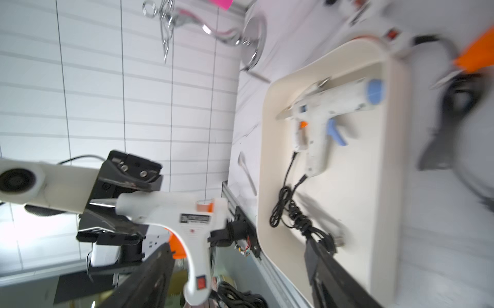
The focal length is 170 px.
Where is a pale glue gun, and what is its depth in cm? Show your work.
Position in the image: (314, 109)
Edge pixels: (293, 149), (370, 79)
Size in the image = √((370 - 293)² + (149 - 79)²) = 104 px
Physical size ≈ 18.5 cm
Distance from the camera = focal length · physical size / size in the image = 170 · 18.5 / 104 = 30.2 cm
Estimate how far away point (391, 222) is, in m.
0.22
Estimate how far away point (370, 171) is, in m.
0.26
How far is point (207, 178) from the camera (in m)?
0.85
